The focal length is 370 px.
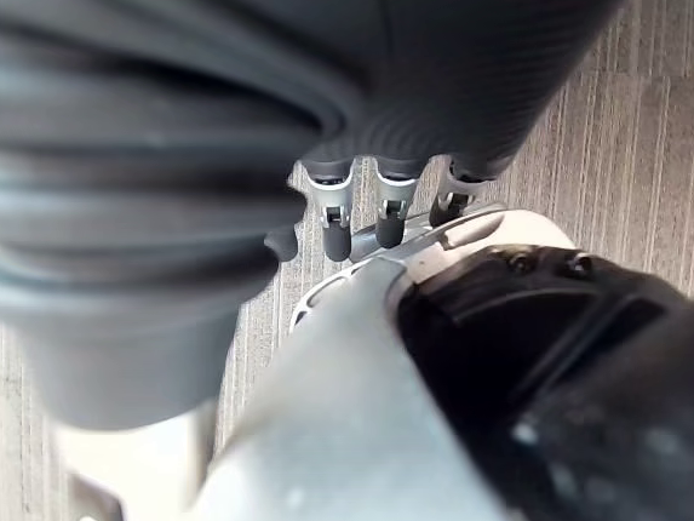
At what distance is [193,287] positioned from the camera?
0.066 m

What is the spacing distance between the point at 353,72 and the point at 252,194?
0.032 m

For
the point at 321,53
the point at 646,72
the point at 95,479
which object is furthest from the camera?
the point at 646,72

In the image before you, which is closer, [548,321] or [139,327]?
[139,327]

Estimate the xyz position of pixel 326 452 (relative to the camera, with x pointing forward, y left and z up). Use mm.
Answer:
(67, 4, -36)

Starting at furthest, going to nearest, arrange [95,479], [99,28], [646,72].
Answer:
[646,72] > [95,479] > [99,28]

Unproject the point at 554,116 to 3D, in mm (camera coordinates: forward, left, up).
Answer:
(601, -332, 230)

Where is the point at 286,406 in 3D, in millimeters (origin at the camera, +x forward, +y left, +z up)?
(91, 15, -37)

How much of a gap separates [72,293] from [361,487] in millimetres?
55

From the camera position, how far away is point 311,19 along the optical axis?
0.210 ft

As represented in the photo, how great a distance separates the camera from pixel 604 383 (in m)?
0.065

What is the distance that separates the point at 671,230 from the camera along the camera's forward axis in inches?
24.22

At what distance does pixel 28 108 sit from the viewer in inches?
1.89

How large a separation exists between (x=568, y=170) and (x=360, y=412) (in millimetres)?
668

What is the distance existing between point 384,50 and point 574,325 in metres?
0.081

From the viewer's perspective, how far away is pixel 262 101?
6.5 centimetres

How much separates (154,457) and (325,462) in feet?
0.122

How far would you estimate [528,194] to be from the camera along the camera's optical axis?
0.618 metres

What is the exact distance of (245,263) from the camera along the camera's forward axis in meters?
0.072

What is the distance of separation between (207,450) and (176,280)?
0.039 m

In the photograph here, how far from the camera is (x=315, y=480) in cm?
6.3

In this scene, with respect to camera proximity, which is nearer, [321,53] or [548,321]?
[321,53]
